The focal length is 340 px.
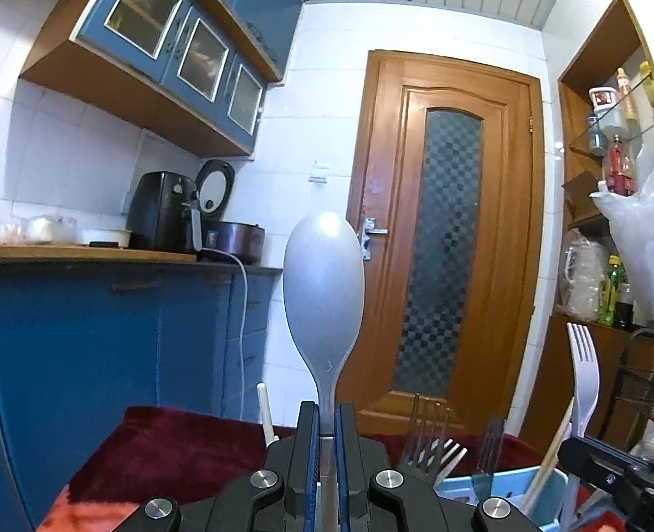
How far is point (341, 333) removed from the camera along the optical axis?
4.53 inches

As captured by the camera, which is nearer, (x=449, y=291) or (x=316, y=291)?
(x=316, y=291)

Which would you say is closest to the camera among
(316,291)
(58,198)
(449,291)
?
(316,291)

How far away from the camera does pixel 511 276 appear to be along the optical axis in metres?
1.315

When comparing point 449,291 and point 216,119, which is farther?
point 449,291

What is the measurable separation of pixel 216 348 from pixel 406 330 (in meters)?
0.776

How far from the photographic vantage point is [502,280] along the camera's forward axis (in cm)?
132.3

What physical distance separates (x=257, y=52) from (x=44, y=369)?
1418 millimetres

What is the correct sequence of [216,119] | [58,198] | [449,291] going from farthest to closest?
[449,291] → [216,119] → [58,198]

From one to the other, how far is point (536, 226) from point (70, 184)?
1.816 m

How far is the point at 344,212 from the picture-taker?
148.5 cm

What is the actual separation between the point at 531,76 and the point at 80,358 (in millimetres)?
2052

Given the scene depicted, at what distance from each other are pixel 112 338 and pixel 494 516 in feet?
2.466

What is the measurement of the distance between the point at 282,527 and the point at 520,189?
62.14 inches

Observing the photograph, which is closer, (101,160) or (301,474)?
(301,474)

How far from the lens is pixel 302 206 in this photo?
1.531m

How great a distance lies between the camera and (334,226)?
11.8 centimetres

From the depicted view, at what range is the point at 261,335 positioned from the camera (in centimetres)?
145.5

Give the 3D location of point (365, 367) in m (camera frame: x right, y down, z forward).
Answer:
(0.166, 0.428, 1.407)

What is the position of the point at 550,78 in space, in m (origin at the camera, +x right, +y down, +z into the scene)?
(1.108, -1.013, 1.276)

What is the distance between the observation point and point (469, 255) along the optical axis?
4.461ft

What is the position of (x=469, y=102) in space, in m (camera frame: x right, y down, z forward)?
(0.647, -0.790, 1.373)

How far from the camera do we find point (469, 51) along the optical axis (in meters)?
1.385
